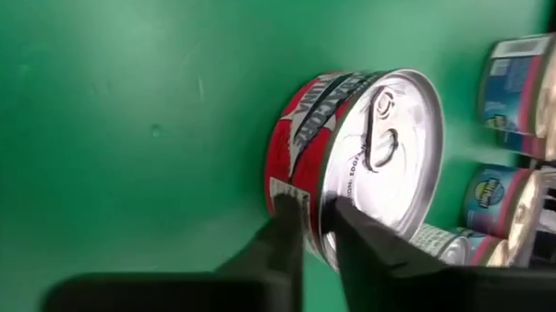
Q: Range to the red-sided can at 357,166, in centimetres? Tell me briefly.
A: The red-sided can at 357,166 sits about 10.7 cm away.
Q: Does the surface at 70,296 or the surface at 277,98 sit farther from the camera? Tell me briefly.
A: The surface at 277,98, I'd say.
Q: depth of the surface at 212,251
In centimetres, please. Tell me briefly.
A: 11.0 cm, roughly.
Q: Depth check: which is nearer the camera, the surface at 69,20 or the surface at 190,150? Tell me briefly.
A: The surface at 69,20 is nearer.
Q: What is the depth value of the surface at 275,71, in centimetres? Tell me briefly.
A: It's about 10.9 cm away.
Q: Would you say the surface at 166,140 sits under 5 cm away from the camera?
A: no
